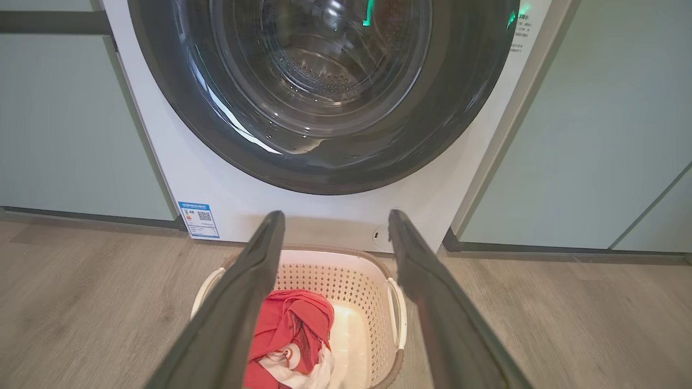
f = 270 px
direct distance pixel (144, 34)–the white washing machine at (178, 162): 23 cm
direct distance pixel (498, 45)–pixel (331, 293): 51 cm
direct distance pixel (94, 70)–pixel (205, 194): 27 cm
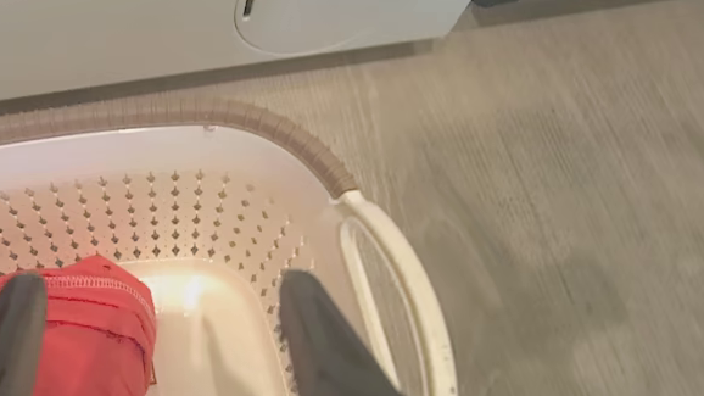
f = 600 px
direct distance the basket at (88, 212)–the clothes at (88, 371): 9 cm
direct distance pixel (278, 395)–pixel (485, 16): 35 cm
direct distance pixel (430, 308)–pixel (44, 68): 28 cm
